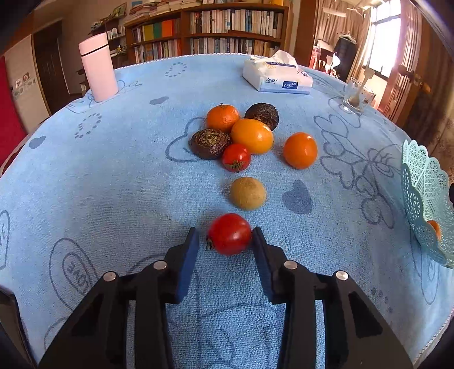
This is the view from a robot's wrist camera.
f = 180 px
Mirror this picture across its horizontal midline: is the white tumbler now right or left of centre? -> left
If the two were slid sideways, each keeping its distance from the camera, until they overlapped in the picture, which of the round red tomato at pixel x=230, y=238 or the yellow-orange oval fruit at pixel x=252, y=135 would be on top? -> the round red tomato
If something struck the lone orange at pixel x=300, y=150 on its left as seen in the photo, would the lone orange at pixel x=300, y=150 move toward the middle or the edge of the frame? -> the edge
Does the lone orange at pixel x=300, y=150 fall short of being as far from the camera as the tissue pack? -> yes
Of the tissue pack and the round red tomato at pixel x=230, y=238, is the round red tomato at pixel x=230, y=238 the one that isn't nearer the camera? -> no
Does a leftward nudge carry the lone orange at pixel x=300, y=150 away from the centre or toward the centre of the image? -> toward the centre
